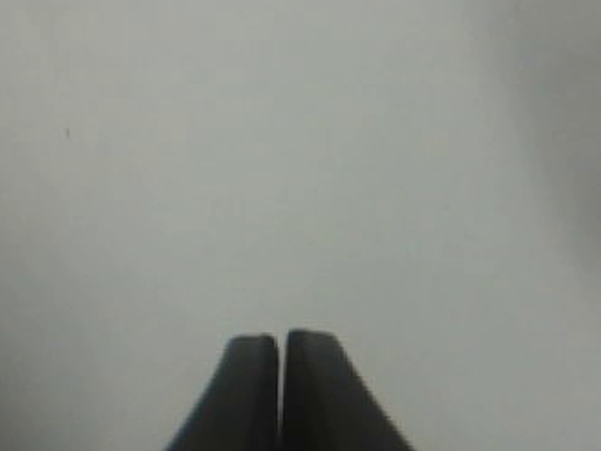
Estimate the distance between the camera and point (439, 234). No need to be exact.
Answer: 21 cm.
Can you tell me whether point (397, 128) or point (176, 406) is closer to the camera?
Answer: Point (397, 128).
Next: point (384, 134) or point (97, 92), which is closer to the camera?
Answer: Point (384, 134).
Depth reading at point (399, 75)? No need to be exact.
Answer: 21 cm.
I need to know: is point (278, 249) over 50 cm from the camera?
Answer: No.
